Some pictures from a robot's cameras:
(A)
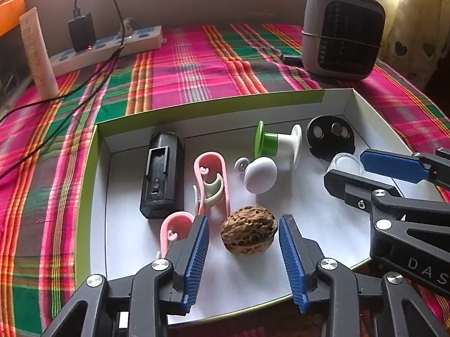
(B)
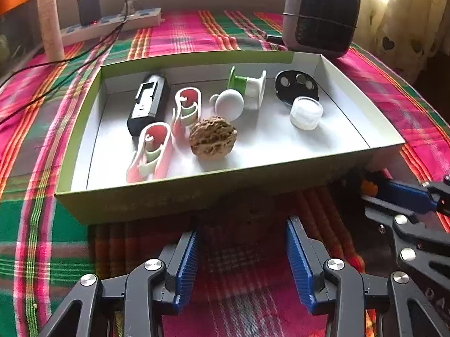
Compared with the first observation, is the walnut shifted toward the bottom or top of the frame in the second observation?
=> top
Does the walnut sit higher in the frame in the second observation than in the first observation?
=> yes
